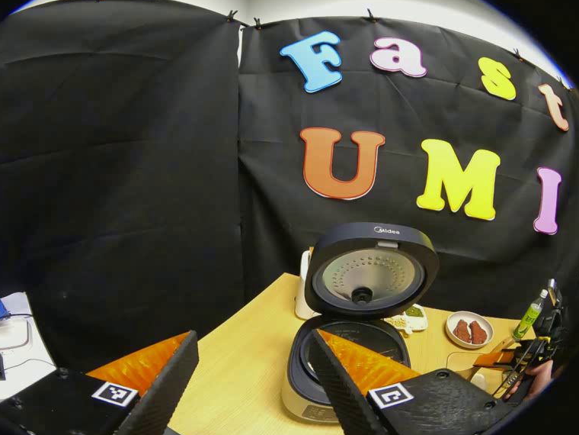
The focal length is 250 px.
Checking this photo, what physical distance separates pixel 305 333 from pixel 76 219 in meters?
0.697

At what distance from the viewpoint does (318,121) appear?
2.819 ft

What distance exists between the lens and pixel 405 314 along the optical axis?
0.631m

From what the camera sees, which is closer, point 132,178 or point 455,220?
point 132,178

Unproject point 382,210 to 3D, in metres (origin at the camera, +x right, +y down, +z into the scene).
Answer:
(0.334, -0.032, 0.830)

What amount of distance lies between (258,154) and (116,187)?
0.554 m

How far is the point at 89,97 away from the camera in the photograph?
445 millimetres

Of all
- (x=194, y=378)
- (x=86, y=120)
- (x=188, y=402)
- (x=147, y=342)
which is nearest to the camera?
(x=188, y=402)

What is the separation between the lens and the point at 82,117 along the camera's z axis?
1.479ft

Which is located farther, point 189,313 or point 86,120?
point 189,313

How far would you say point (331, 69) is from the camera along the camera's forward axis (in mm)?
803

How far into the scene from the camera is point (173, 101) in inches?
26.68

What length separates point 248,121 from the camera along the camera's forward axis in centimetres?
92.3

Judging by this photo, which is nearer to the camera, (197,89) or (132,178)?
(132,178)

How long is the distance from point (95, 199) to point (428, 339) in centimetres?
105.8

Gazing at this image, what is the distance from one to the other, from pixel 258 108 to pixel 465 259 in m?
1.045

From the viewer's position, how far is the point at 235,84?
0.867 metres

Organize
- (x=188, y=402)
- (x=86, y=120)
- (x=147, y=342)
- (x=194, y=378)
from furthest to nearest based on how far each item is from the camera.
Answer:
(x=147, y=342) → (x=86, y=120) → (x=194, y=378) → (x=188, y=402)

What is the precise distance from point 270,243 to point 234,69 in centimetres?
87.2

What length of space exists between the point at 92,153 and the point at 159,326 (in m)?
0.749

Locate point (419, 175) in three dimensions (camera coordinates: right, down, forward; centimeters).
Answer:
(46.8, -17.2, 77.3)

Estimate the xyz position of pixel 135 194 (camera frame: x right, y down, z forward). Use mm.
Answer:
(-478, -88, 646)

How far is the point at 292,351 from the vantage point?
1.145 ft
